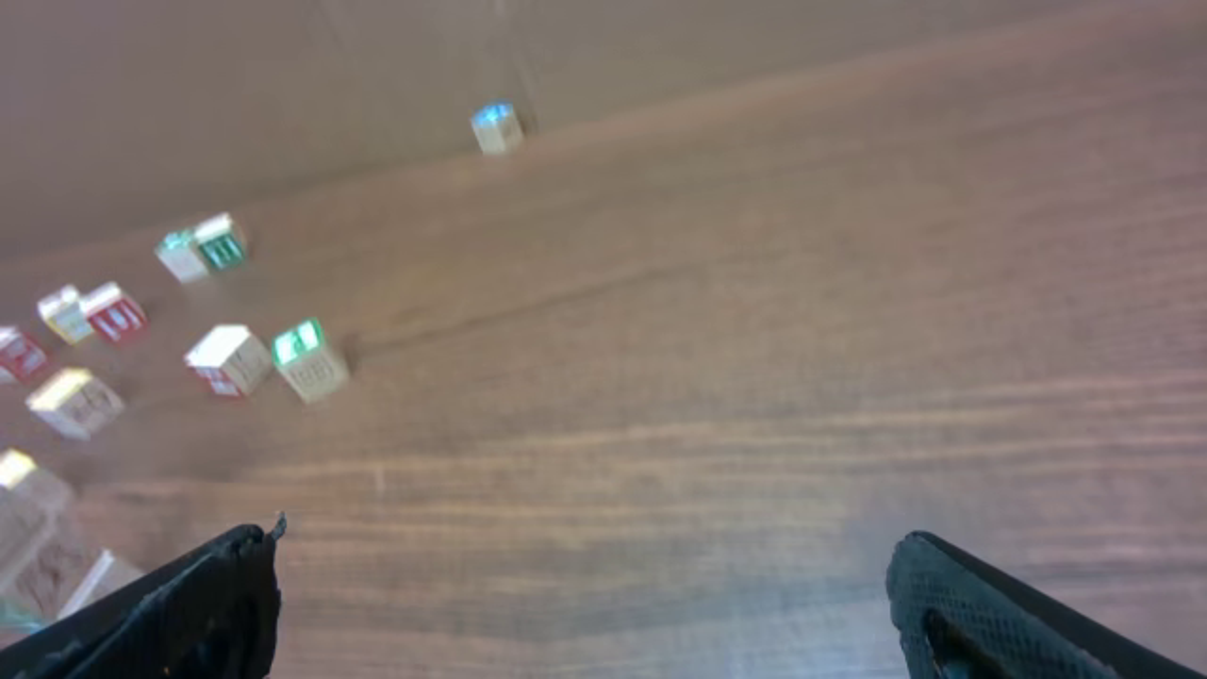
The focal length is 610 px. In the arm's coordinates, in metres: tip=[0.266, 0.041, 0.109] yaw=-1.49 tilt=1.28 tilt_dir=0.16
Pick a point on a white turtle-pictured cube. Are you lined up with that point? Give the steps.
White turtle-pictured cube: pixel (229, 359)
Going straight down, the gripper lands: below the picture
Gap right in the picture ≈ -0.259 m
Gap up in the picture ≈ 0.215 m
Picture right, in the arm's axes = (cos(yaw), sin(yaw)) = (cos(-1.49), sin(-1.49)) = (0.081, -0.997)
Picture up, in the arm's axes = (-sin(yaw), cos(yaw)) = (0.997, 0.081)
Move = gap right × picture right + gap up × picture up = -0.259 × (0.081, -0.997) + 0.215 × (0.997, 0.081) = (0.193, 0.276) m
Target = tip + move = (0.266, 0.041) + (0.193, 0.276) = (0.459, 0.317) m
Distance to move = √(0.193² + 0.276²) = 0.337 m
Lined up (within 0.02 m)? 0.337 ≥ 0.02, so no
